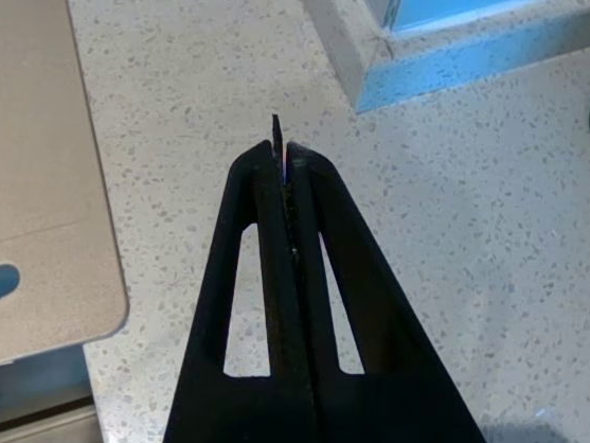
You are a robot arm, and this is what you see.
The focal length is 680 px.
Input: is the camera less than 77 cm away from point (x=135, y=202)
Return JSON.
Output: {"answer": true}
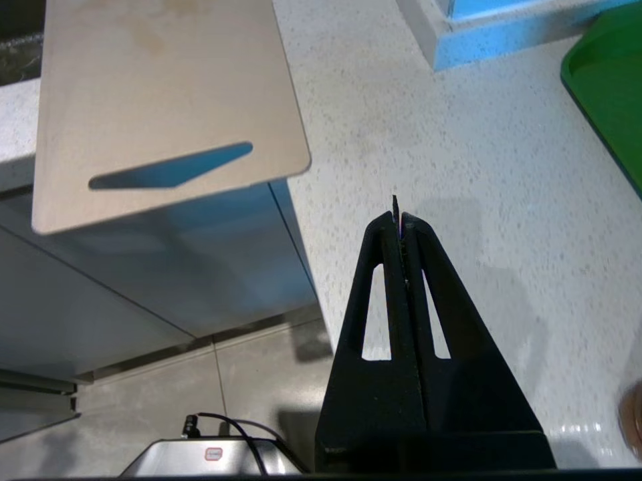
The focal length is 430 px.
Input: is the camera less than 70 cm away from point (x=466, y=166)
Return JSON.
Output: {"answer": true}
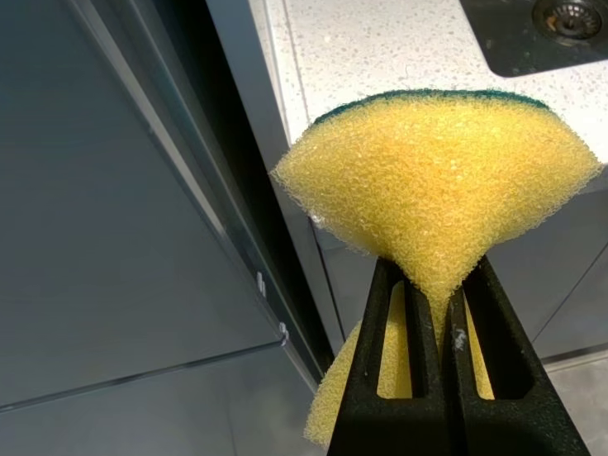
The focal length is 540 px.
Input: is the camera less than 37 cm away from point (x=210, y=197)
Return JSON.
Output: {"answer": true}
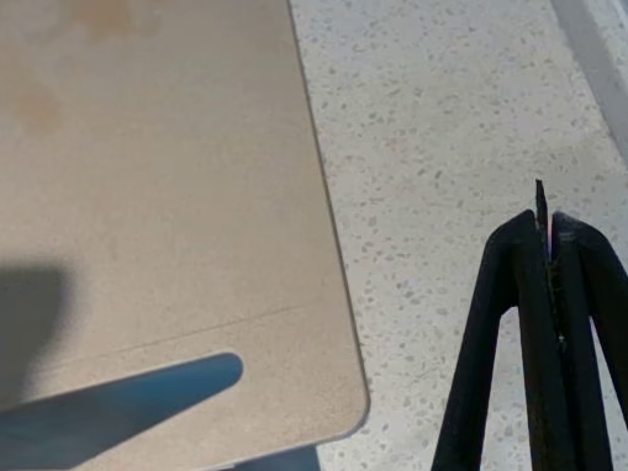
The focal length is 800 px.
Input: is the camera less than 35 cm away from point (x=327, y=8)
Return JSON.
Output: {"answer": false}
